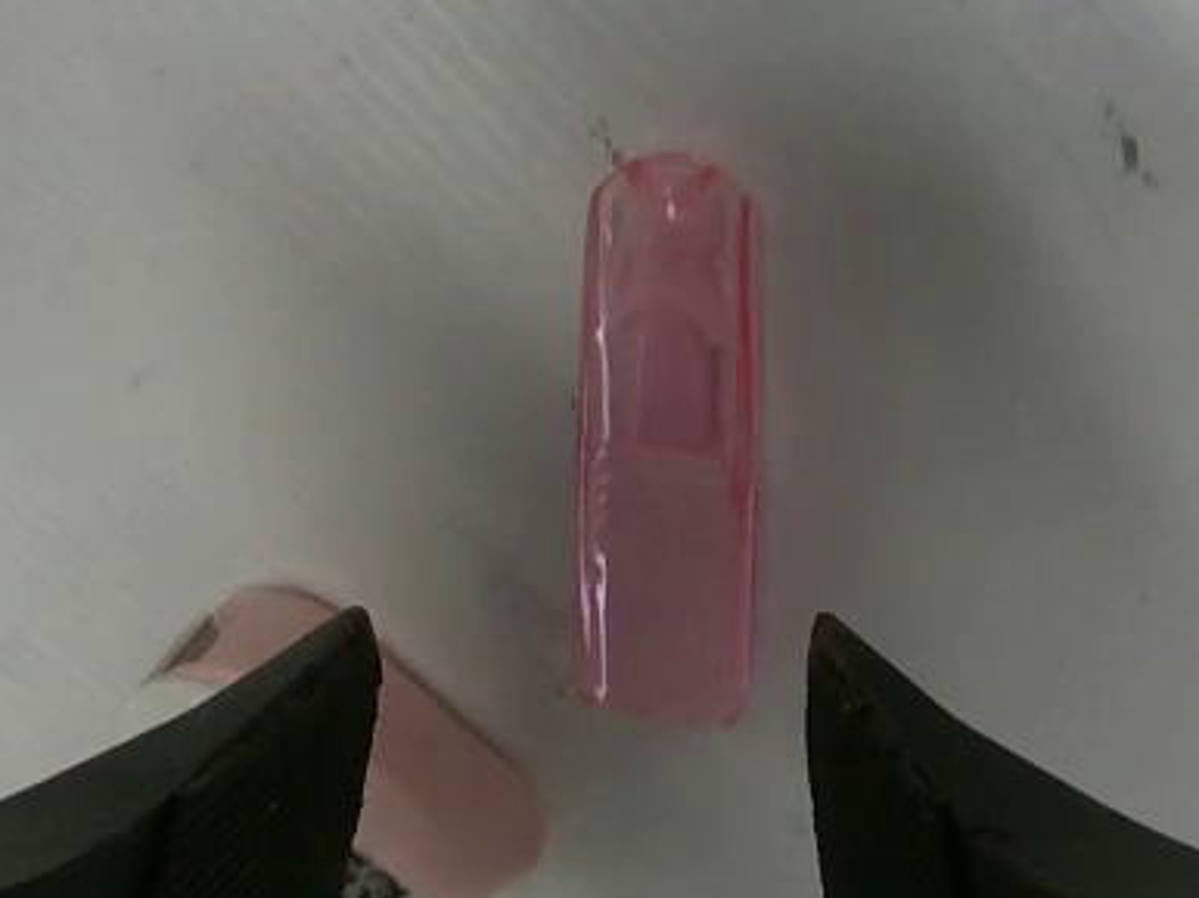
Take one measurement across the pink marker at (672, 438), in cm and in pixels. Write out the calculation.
Physical size ≈ 2.3 cm
Endpoints: (579, 438), (753, 438)
Size in pixels = 753 - 579 = 174 px
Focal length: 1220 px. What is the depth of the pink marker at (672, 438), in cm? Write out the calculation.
Distance from the camera = focal length · physical size / size in pixels = 1220 · 2.3 / 174 = 16.1 cm
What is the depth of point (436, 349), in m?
0.173
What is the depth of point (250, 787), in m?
0.101
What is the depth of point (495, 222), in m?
0.161
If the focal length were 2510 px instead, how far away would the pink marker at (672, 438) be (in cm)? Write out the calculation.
Distance from the camera = focal length · physical size / size in pixels = 2510 · 2.3 / 174 = 33.2 cm
